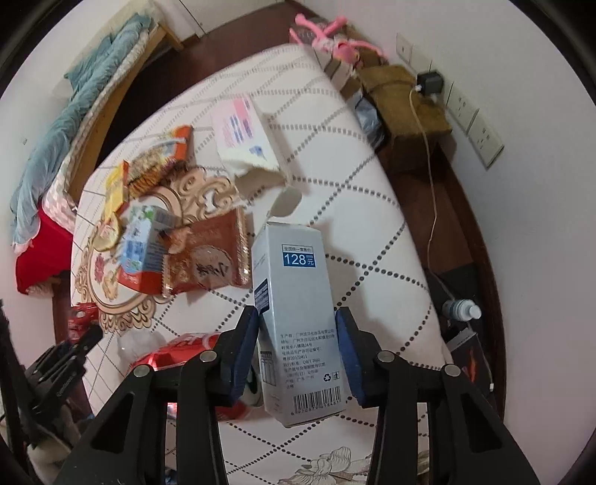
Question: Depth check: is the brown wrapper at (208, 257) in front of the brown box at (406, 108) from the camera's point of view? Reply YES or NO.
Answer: YES

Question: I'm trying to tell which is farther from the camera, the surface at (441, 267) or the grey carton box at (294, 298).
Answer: The surface at (441, 267), by depth.

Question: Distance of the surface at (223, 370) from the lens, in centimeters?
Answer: Somewhere near 7.0 centimeters.

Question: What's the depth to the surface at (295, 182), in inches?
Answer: 7.5 inches.

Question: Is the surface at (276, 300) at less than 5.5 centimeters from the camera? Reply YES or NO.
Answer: NO

